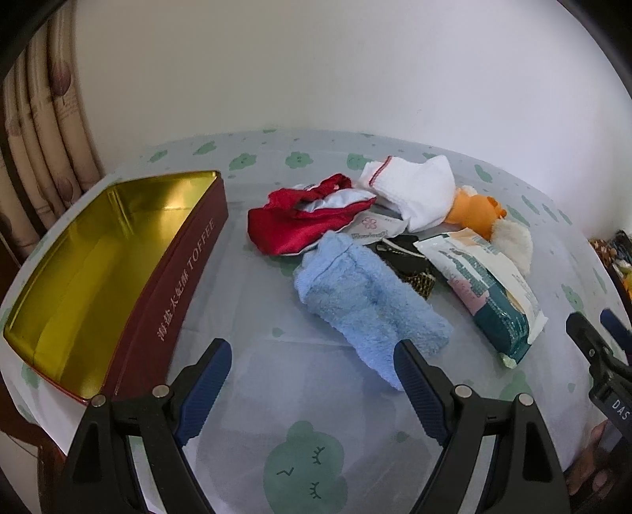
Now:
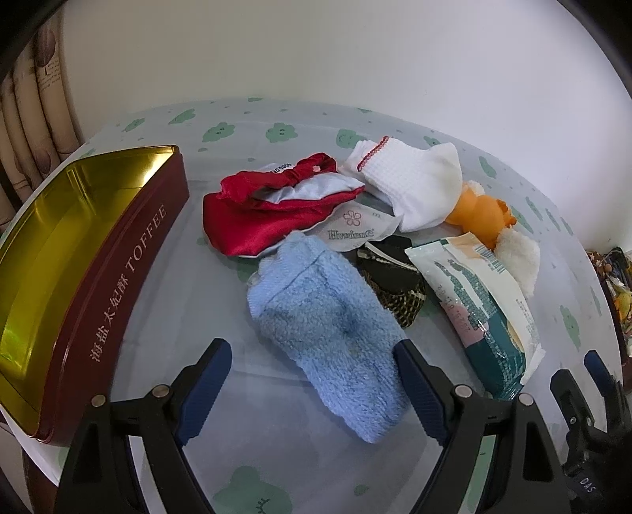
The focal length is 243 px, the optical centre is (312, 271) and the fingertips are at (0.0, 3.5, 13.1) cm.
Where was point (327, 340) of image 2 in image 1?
[360, 306]
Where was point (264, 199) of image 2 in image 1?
[301, 210]
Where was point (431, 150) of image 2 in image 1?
[428, 163]
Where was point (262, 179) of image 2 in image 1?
[299, 194]
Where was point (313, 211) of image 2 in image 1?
[339, 217]
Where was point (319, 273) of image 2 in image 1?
[350, 257]
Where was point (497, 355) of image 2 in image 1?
[501, 315]
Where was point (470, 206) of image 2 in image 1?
[464, 205]
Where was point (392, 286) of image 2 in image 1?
[406, 269]
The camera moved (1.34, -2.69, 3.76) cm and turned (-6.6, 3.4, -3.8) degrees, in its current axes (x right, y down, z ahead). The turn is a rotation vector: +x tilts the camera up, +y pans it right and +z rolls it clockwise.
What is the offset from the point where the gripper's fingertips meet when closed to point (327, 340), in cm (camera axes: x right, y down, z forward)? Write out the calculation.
Same point in image 1: (360, 306)
Lens distortion: small
Corrected for the turn = (360, 306) rotated by (6.6, -3.4, 3.8) degrees = (343, 280)
Parallax in y = 280 − 340 = -60 px
Pixels from centre = 280 − 271 = 9 px
Depth = (focal length × move down − pixels from centre × move ahead) / parallax = (243 × (-2.69) − 9 × 3.76) / (-60) = (-653.67 − 33.84) / (-60) = -687.51 / (-60) = 11.5 cm
Right of the camera = (x − centre x) × depth / focal length = (327 − 312) × 11.5 / 243 = 0.7 cm
Down from the camera = (y − centre y) × depth / focal length = (340 − 271) × 11.5 / 243 = 3.3 cm
Offset = (right, down, depth) − fingertips = (0.7, 3.3, 11.5) − (0.0, 3.5, 13.1) = (0.7, -0.2, -1.6) cm
If I closed now, would that point be between the fingertips? yes
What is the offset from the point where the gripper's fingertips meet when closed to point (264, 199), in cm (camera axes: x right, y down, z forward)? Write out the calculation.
Same point in image 1: (301, 210)
Lens distortion: too large to triangulate
Estimated depth ≈ 14.5 cm
Right of the camera ≈ -3.0 cm
Down from the camera ≈ -4.5 cm
Offset = (right, down, depth) − fingertips = (-3.0, -4.5, 14.5) − (0.0, 3.5, 13.1) = (-3.0, -8.0, 1.4) cm
If I closed now, would that point be between the fingertips? no
